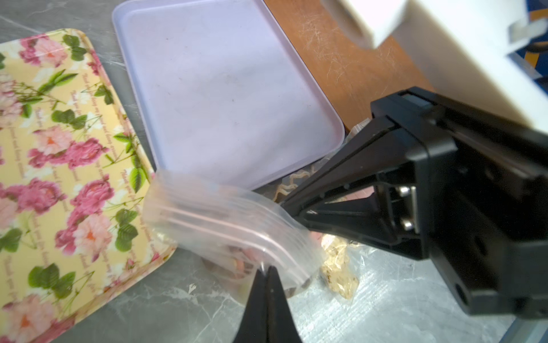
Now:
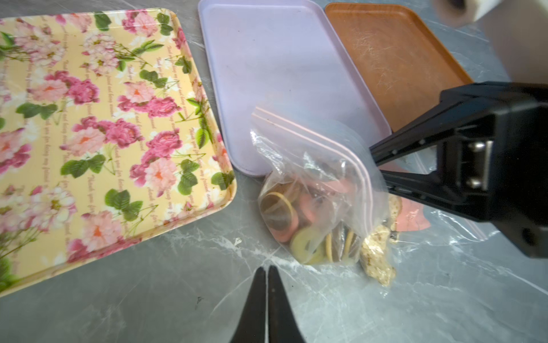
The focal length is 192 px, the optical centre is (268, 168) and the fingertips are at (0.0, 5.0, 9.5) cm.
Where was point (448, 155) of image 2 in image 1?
[379, 190]
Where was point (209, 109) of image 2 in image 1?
[138, 145]
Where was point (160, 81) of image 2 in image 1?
[78, 121]
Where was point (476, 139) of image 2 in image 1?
[399, 184]
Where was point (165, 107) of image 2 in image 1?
[88, 152]
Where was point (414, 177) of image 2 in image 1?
[351, 209]
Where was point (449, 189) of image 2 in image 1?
[386, 227]
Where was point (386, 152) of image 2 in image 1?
[313, 197]
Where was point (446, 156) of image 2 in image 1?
[378, 189]
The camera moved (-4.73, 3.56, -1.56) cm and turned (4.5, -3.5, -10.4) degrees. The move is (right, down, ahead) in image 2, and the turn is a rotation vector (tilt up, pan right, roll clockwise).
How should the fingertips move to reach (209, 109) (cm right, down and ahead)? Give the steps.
Match in image 1: (138, 145)
Lens distortion: small
Without the rotation = (138, 145) rotated by (-4.5, 3.5, 10.4) degrees = (160, 140)
Disparity in x = 160 − 209 = -49 px
Pixels from centre = 160 − 268 = -108 px
Depth = (focal length × move right − pixels from centre × move ahead) ÷ disparity = (192 × (-4.73) − (-108) × (-1.56)) ÷ (-49) = (-908.16 − 168.48) ÷ (-49) = -1076.64 ÷ (-49) = 22.0 cm
Right of the camera ≈ -6.7 cm
Down from the camera ≈ -6.3 cm
Offset = (right, down, depth) − fingertips = (-6.7, -6.3, 22.0) − (0.0, 5.0, 9.5) = (-6.7, -11.3, 12.5) cm
Would the fingertips close on that exact spot? no
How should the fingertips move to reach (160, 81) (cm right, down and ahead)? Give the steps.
Match in image 1: (78, 121)
Lens distortion: small
Without the rotation = (78, 121) rotated by (-4.5, 3.5, 10.4) degrees = (113, 109)
Disparity in x = 113 − 160 = -47 px
Pixels from centre = 113 − 268 = -155 px
Depth = (focal length × move right − pixels from centre × move ahead) ÷ disparity = (192 × (-4.73) − (-155) × (-1.56)) ÷ (-47) = (-908.16 − 241.8) ÷ (-47) = -1149.96 ÷ (-47) = 24.5 cm
Right of the camera ≈ -13.7 cm
Down from the camera ≈ -10.4 cm
Offset = (right, down, depth) − fingertips = (-13.7, -10.4, 24.5) − (0.0, 5.0, 9.5) = (-13.7, -15.4, 15.0) cm
Would the fingertips close on that exact spot? no
